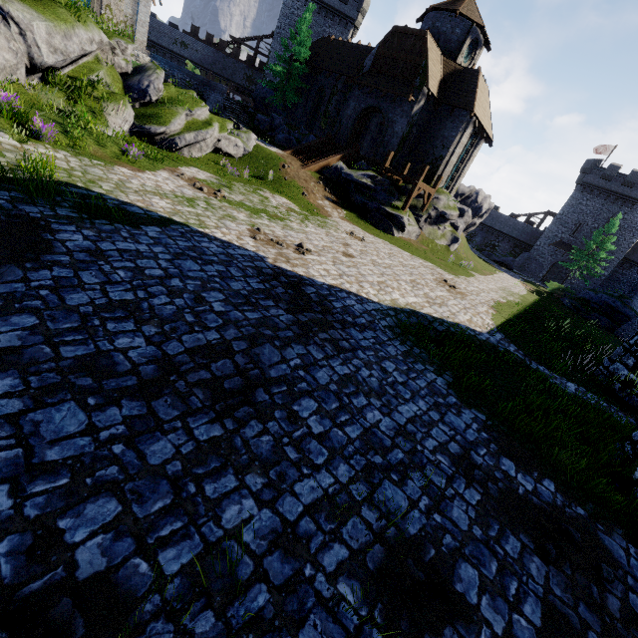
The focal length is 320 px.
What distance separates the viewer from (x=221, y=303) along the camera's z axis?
19.6 feet

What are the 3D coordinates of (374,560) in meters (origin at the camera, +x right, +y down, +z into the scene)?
(0.58, 2.55, 3.37)

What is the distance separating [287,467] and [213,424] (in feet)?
3.48

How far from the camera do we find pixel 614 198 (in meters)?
43.2

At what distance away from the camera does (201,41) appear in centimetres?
4628

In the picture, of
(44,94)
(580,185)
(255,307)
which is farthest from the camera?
(580,185)

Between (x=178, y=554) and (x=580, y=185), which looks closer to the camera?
(x=178, y=554)

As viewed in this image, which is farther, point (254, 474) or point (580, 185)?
point (580, 185)

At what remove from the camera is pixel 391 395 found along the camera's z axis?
20.1ft

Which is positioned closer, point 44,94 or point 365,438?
point 365,438

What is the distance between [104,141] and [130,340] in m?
10.5

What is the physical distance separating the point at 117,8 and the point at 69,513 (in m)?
37.2

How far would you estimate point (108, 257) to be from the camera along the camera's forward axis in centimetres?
571

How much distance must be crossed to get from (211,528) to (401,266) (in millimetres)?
13660

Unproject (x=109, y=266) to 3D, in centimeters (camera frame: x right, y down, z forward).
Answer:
(-363, -90, 552)

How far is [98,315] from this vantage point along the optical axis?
4.61 meters

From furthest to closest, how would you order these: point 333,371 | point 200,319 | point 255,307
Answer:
1. point 255,307
2. point 333,371
3. point 200,319

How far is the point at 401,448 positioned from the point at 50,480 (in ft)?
14.2

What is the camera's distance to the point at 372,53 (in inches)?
1004

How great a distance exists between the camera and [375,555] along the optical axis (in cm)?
342

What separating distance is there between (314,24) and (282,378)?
57.2 metres

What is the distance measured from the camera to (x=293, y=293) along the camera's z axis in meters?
7.66

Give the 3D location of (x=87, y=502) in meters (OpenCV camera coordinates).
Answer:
(-2.04, 1.62, 2.81)
